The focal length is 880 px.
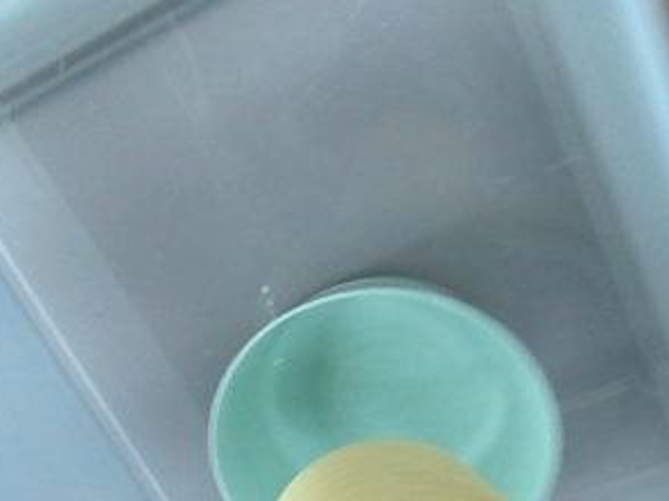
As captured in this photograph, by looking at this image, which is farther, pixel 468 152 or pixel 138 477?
pixel 138 477

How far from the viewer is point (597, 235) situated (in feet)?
1.021

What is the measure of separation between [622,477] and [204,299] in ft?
0.580

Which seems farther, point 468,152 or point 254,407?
point 254,407

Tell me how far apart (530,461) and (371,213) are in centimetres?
10.8

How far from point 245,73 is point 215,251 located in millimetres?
64

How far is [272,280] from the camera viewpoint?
324 mm

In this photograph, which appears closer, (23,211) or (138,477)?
(23,211)

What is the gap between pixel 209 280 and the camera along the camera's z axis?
0.326 meters

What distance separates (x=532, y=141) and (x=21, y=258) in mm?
190

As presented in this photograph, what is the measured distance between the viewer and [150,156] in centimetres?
31.3

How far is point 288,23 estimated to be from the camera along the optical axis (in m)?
0.296

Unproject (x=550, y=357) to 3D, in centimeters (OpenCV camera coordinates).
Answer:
(8.0, 4.0, 32.5)

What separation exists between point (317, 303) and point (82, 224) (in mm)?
92

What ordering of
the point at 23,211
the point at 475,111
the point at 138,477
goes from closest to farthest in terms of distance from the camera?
the point at 475,111, the point at 23,211, the point at 138,477

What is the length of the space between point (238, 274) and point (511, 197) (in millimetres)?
101

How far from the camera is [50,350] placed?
13.29 inches

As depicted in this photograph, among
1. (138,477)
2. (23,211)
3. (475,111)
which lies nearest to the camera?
(475,111)

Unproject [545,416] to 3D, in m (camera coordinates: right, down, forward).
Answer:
(0.076, 0.060, 0.314)

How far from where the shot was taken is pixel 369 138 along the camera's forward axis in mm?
305

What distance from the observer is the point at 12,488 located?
0.931ft

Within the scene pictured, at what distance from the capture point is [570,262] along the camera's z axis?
0.314m

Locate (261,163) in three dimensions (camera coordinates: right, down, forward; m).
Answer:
(-0.026, -0.029, 0.311)
